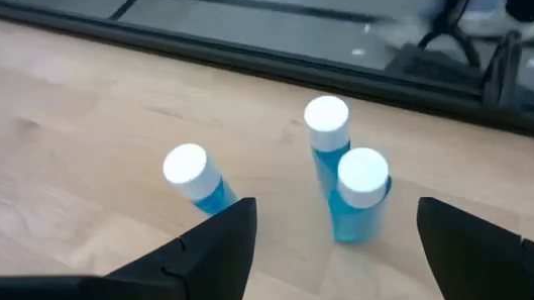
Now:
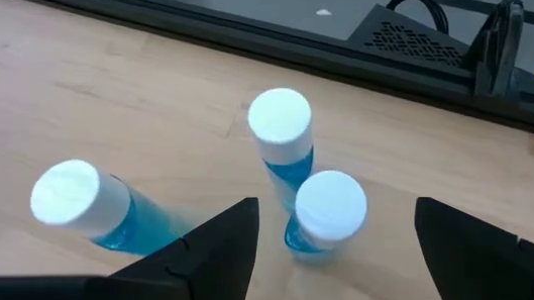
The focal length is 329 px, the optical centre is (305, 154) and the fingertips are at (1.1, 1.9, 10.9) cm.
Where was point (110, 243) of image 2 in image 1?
[203, 205]
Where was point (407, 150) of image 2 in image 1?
[431, 155]
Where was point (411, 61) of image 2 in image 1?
[431, 83]
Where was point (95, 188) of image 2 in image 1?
[204, 162]
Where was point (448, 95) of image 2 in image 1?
[464, 109]
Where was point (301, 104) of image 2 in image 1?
[342, 106]
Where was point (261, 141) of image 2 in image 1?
[313, 131]
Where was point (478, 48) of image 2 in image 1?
[488, 72]
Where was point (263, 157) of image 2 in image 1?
[313, 145]
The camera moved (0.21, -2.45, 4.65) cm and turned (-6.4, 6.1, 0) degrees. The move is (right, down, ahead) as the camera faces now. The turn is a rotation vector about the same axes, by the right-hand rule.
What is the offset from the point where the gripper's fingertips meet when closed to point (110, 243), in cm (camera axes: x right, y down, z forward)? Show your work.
Same point in image 1: (203, 205)
Lens distortion: small
With the camera's turn undone = (203, 205) rotated by (6.4, -6.1, 0) degrees = (165, 169)
Parallax in y = 169 - 243 = -74 px
Pixels from centre = 169 - 154 = 15 px
Depth = (focal length * move down - pixels from centre * move ahead) / parallax = (329 * (-2.45) - 15 * 4.65) / (-74) = (-806.05 - 69.75) / (-74) = -875.8 / (-74) = 11.8 cm
Right of the camera = (x - centre x) * depth / focal length = (110 - 305) * 11.8 / 329 = -7.0 cm
Down from the camera = (y - centre y) * depth / focal length = (243 - 154) * 11.8 / 329 = 3.2 cm
From the fingertips = (right, down, depth) - fingertips = (-7.0, 3.2, 11.8) - (1.1, 1.9, 10.9) = (-8.1, 1.3, 0.9) cm
Between the fingers? no
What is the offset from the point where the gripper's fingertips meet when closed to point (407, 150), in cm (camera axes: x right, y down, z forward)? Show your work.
Same point in image 1: (431, 155)
Lens distortion: small
With the camera's turn undone = (431, 155) rotated by (6.4, -6.1, 0) degrees = (393, 119)
Parallax in y = 119 - 150 = -31 px
Pixels from centre = 119 - 154 = -35 px
Depth = (focal length * move down - pixels from centre * move ahead) / parallax = (329 * (-2.45) - (-35) * 4.65) / (-31) = (-806.05 - (-162.75)) / (-31) = -643.3 / (-31) = 20.8 cm
Right of the camera = (x - centre x) * depth / focal length = (407 - 305) * 20.8 / 329 = 6.4 cm
Down from the camera = (y - centre y) * depth / focal length = (150 - 154) * 20.8 / 329 = -0.3 cm
From the fingertips = (right, down, depth) - fingertips = (6.4, -0.3, 20.8) - (1.1, 1.9, 10.9) = (5.3, -2.2, 9.9) cm
Between the fingers? no
